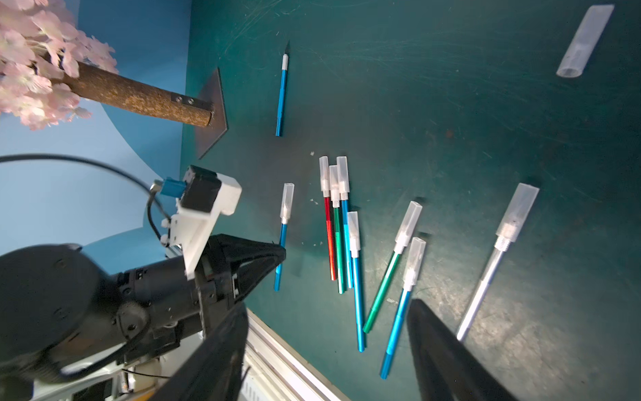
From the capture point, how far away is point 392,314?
0.240 meters

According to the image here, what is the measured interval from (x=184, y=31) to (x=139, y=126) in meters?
0.260

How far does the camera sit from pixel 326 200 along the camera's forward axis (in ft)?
0.944

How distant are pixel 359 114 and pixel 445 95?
89 mm

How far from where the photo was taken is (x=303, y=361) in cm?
32.8

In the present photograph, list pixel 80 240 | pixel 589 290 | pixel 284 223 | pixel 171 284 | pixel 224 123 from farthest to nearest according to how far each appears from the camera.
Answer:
1. pixel 80 240
2. pixel 224 123
3. pixel 284 223
4. pixel 171 284
5. pixel 589 290

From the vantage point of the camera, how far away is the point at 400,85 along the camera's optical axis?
228mm

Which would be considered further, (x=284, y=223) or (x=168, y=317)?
(x=284, y=223)

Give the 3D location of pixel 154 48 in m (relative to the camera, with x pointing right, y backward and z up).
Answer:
(-0.415, -0.557, 0.353)

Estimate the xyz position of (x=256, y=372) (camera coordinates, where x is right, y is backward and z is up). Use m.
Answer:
(-0.104, -0.389, -0.259)

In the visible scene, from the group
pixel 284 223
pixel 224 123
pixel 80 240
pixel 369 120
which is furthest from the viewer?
pixel 80 240

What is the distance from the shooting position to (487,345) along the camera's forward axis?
18.9cm

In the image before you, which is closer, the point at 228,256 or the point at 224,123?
the point at 228,256

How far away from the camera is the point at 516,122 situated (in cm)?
17.1

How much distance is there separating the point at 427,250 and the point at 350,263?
87mm

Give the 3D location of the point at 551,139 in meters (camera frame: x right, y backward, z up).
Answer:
(0.165, -0.159, 0.040)

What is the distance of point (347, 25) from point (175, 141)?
1.872 ft

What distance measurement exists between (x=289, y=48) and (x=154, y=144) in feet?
1.589

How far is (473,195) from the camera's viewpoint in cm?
19.1

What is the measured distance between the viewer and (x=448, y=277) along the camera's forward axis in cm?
20.5

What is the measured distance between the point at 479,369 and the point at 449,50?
0.747 ft

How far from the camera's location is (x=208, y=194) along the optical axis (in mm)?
200

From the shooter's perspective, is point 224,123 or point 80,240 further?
point 80,240
